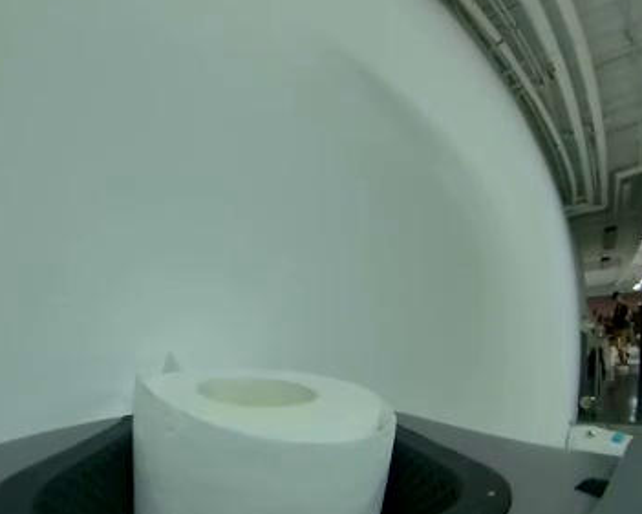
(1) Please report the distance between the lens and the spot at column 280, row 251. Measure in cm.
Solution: About 15.5 cm from the camera.
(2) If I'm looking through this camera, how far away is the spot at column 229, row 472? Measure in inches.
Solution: Maybe 2.3 in.
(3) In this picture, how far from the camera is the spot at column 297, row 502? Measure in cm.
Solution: Approximately 6.0 cm.
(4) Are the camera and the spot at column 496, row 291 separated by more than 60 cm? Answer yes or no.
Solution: No
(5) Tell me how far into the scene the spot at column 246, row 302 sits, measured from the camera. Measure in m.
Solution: Around 0.135 m.
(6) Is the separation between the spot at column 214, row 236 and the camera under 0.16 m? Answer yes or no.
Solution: Yes
